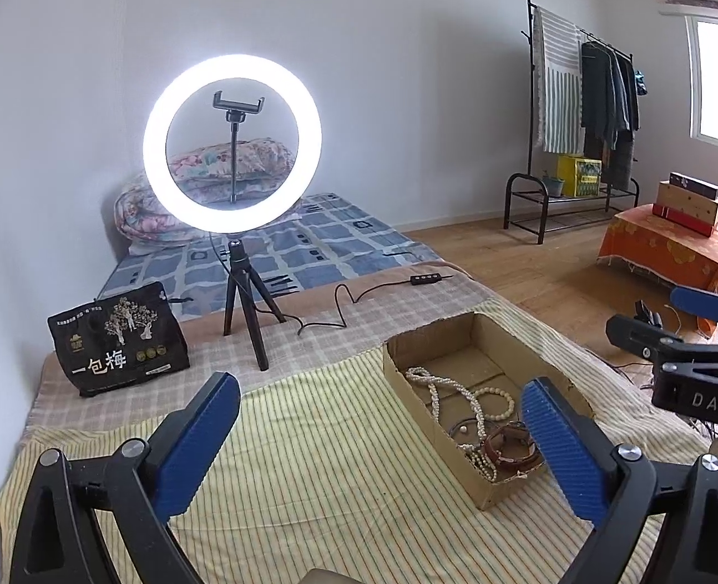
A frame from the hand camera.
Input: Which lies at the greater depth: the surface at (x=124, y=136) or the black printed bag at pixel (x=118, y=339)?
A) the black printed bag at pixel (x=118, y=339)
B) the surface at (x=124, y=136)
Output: B
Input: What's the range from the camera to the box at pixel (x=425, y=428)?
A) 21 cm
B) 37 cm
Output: B
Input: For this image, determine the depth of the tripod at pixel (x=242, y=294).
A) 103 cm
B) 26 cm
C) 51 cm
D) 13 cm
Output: C
